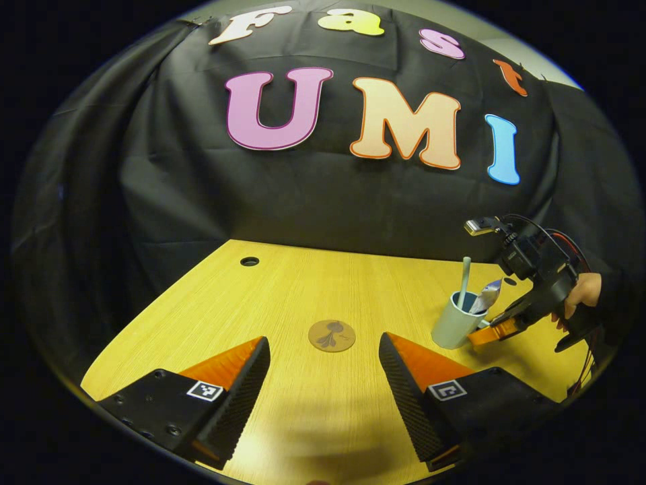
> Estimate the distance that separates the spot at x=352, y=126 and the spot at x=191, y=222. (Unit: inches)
Around 22.4 in, point to point.
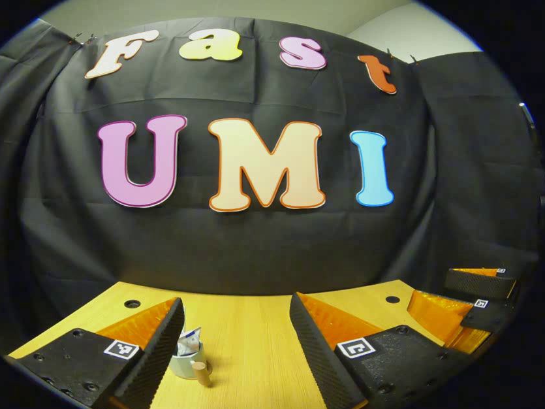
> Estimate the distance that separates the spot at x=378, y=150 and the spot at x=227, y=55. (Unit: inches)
Around 25.8 in, point to point.
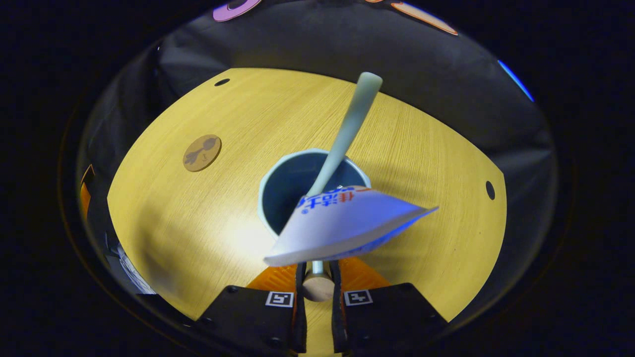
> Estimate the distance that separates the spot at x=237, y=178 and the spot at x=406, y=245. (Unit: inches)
Around 10.3 in, point to point.
